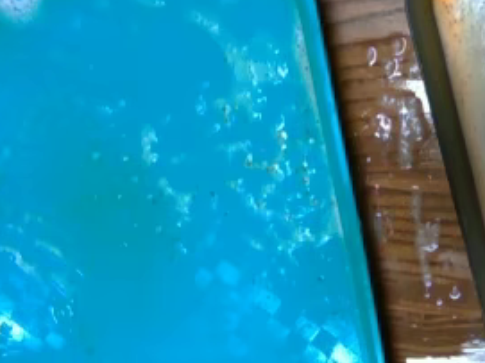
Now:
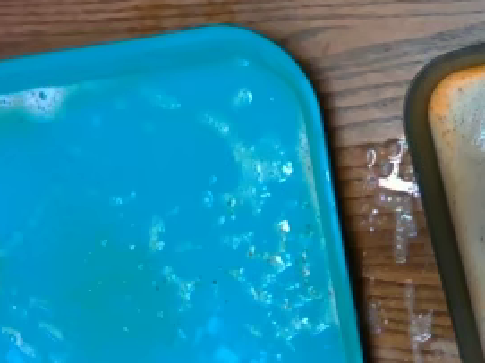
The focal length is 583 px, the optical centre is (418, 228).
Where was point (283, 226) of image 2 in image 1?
[281, 132]
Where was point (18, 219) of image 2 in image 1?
[6, 132]
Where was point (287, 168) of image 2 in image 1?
[282, 70]
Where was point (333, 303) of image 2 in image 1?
[336, 212]
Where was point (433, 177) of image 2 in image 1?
[439, 74]
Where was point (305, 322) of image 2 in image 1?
[307, 234]
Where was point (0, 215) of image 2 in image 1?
out of view
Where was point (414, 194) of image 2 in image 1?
[419, 94]
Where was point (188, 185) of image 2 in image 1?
[179, 90]
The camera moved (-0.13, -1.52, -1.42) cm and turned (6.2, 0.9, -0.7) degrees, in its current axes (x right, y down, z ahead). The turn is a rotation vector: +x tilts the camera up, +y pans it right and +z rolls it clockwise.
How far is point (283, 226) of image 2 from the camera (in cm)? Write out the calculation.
In image 1: (281, 132)
Lens distortion: small
Without the rotation = (281, 132) rotated by (-6.2, -0.9, 0.7) degrees = (274, 194)
Shift in y = 194 - 226 = -32 px
Pixels from centre = 194 - 228 = -34 px
Depth = (focal length * move down - pixels from centre * move ahead) / shift = (583 * (-1.52) - (-34) * (-1.42)) / (-32) = (-886.16 - 48.28) / (-32) = -934.44 / (-32) = 29.2 cm
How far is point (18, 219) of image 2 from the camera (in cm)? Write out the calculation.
In image 1: (6, 132)
Lens distortion: too large to triangulate
Depth ≈ 31.9 cm
